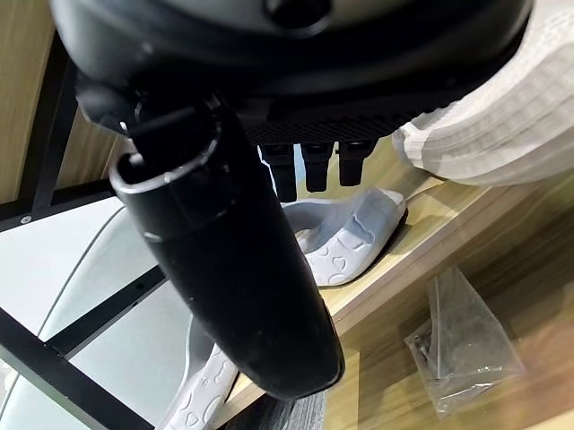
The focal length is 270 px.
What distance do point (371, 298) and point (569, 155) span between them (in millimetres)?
111

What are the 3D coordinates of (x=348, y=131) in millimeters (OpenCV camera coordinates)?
(16, -24, 71)

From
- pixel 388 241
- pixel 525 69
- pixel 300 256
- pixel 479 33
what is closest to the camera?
pixel 479 33

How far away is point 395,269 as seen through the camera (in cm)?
16.0

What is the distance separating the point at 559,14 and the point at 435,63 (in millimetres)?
83

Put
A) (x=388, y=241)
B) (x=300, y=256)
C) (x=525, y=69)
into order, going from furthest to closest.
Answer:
(x=388, y=241) > (x=525, y=69) > (x=300, y=256)

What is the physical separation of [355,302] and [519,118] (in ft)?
0.39

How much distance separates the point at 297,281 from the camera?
69 mm

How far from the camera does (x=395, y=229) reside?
16.9cm

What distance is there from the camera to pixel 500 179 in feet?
0.40

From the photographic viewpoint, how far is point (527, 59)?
95 mm

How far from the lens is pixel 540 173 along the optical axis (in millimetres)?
110

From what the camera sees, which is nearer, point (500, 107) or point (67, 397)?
point (500, 107)

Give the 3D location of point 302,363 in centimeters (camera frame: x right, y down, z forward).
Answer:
(0.5, 4.2, 8.1)

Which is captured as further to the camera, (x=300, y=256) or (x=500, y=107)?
(x=500, y=107)

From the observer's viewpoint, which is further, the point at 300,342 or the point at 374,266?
the point at 374,266

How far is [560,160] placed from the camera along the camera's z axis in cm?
10.1

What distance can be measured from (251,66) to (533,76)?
0.347 feet

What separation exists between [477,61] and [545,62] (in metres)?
0.07

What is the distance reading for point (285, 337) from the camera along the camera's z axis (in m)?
0.07

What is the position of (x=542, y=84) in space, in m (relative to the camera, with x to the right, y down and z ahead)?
(0.088, -0.048, 0.091)

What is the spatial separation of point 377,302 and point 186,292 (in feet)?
0.44

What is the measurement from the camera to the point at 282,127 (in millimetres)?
67
